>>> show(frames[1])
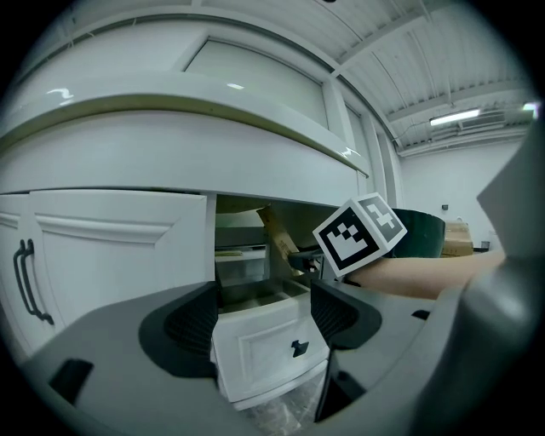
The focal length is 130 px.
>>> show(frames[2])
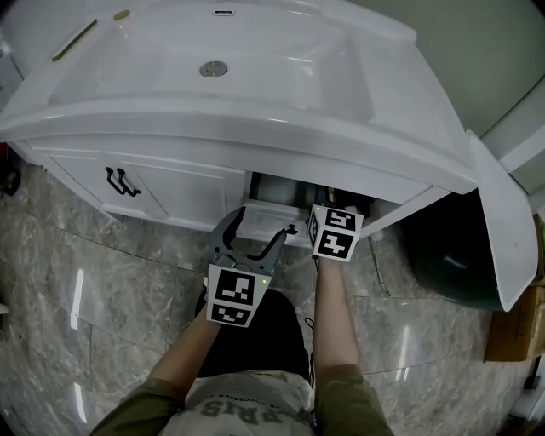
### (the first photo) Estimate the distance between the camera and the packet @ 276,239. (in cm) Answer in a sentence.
Along the camera's viewing axis, the packet @ 276,239 is 29.6 cm out.

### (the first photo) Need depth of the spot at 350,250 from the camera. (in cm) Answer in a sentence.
The spot at 350,250 appears at a camera distance of 12.1 cm.

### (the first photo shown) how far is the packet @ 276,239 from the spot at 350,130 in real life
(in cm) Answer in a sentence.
Going straight from the spot at 350,130 to the packet @ 276,239 covers 163.6 cm.

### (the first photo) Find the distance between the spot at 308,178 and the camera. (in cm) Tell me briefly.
The spot at 308,178 is at a depth of 18.0 cm.

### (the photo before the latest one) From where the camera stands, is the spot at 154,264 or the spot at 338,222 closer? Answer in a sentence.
Of the spot at 154,264 and the spot at 338,222, the shallower in depth is the spot at 154,264.

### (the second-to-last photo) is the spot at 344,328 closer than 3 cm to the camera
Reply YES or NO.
NO.

